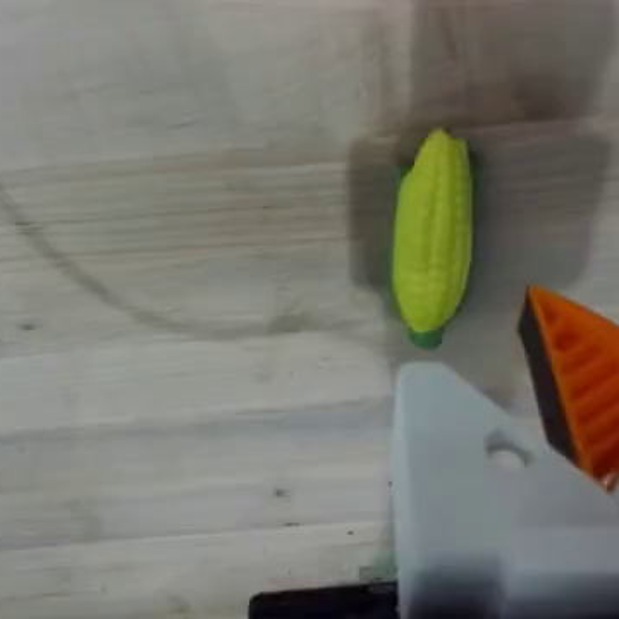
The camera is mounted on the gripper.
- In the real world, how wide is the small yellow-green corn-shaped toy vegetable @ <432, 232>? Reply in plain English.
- Just about 0.033m.
